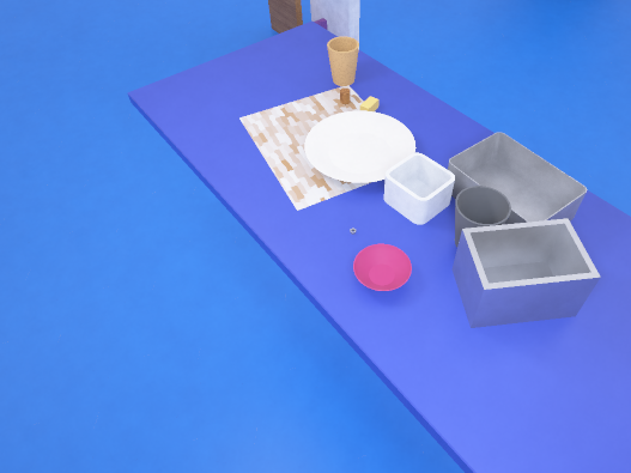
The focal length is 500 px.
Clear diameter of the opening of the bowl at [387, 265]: 9 centimeters
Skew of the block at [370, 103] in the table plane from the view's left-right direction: 53°
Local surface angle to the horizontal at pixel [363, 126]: 23°
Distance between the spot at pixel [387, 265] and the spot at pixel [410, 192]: 13 centimeters
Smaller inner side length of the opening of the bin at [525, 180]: 13 centimeters
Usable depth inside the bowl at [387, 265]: 2 centimeters
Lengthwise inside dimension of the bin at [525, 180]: 19 centimeters
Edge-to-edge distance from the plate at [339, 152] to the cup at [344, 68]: 12 centimeters
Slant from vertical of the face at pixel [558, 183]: 0°
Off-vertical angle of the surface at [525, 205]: 90°
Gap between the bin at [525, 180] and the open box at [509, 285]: 2 centimeters
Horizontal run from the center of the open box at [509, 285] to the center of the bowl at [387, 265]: 20 centimeters
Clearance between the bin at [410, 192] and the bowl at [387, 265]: 8 centimeters
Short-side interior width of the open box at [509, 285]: 9 centimeters
